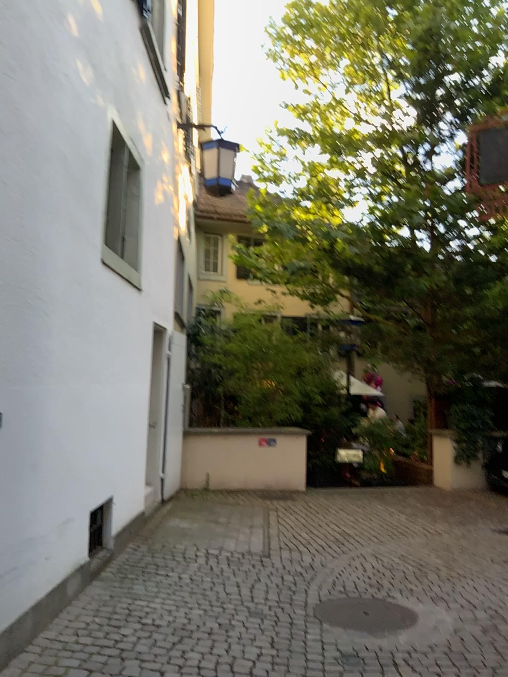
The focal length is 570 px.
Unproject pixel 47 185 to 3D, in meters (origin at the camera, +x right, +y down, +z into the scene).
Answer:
(-1.11, -0.79, 3.05)

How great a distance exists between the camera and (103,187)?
414 centimetres

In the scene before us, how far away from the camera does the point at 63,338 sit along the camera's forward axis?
3.37 m

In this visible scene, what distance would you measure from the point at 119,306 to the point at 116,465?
4.24 ft

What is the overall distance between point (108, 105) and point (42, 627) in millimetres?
3498

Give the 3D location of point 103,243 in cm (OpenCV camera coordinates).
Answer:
(-111, -65, 420)

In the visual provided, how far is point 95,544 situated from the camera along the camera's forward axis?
407 cm

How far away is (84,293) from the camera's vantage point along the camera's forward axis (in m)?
3.75

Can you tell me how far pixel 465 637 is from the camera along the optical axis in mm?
3693

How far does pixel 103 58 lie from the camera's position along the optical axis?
13.1 feet

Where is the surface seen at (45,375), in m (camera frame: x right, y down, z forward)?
(-1.14, 0.24, 3.11)

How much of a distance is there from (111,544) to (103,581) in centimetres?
44

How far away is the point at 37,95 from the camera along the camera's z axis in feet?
9.43

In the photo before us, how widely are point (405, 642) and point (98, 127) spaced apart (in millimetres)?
3981

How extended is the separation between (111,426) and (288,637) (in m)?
1.99

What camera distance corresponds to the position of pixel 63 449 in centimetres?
342

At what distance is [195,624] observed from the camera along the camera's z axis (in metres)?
3.62
